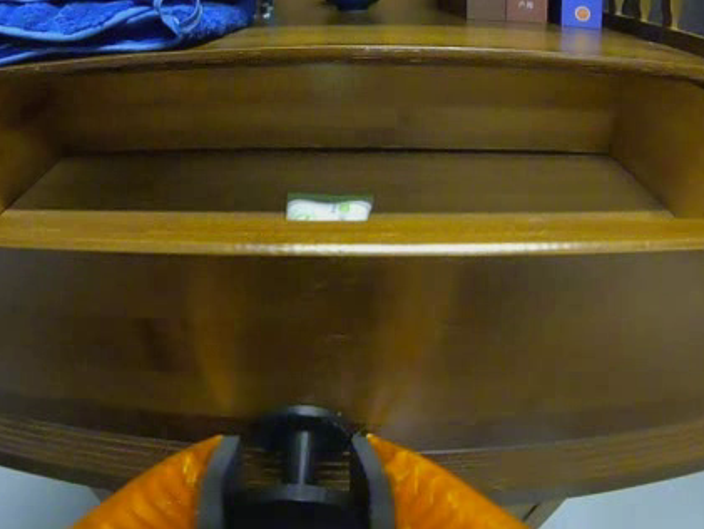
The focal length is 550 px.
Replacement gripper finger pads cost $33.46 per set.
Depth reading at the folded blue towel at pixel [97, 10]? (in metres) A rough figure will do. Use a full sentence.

In this image, the depth of the folded blue towel at pixel [97, 10] is roughly 0.25 m.

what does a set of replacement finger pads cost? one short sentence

A set of replacement finger pads costs $33.46.

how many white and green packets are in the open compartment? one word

One

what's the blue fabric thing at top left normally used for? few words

Drying or wiping things

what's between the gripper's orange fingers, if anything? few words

Dark knob on the wooden front

